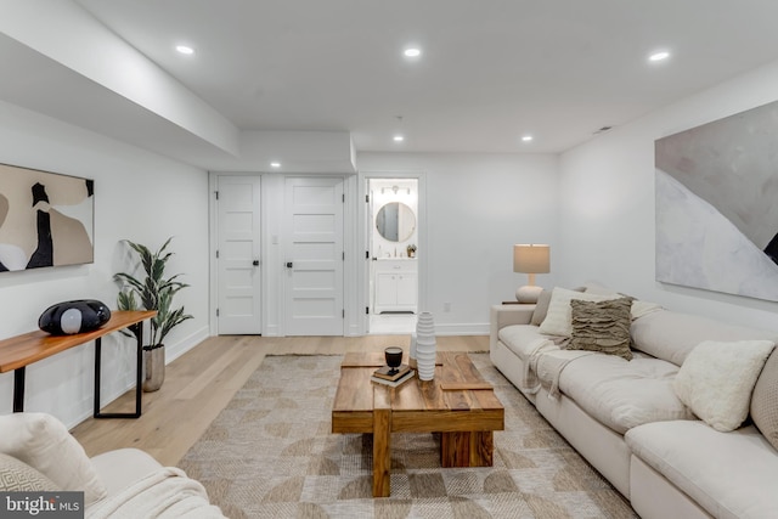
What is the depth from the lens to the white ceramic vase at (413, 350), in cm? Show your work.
Opposite edges: (412, 332), (413, 368)
True size across the line of sight ≈ 23.6 cm
Apparent size = sqrt((413 - 412)^2 + (368 - 332)^2) = 36 px
Focal length ≈ 390 px
Distance from the camera = focal length * true size / apparent size = 390 * 23.6 / 36 = 255.7 cm
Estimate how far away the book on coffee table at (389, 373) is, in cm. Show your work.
Opposite edges: (372, 374), (412, 370)
True size across the line of sight ≈ 24.8 cm
Apparent size = sqrt((412 - 372)^2 + (374 - 370)^2) = 40 px
Distance from the camera = focal length * true size / apparent size = 390 * 24.8 / 40 = 241.8 cm
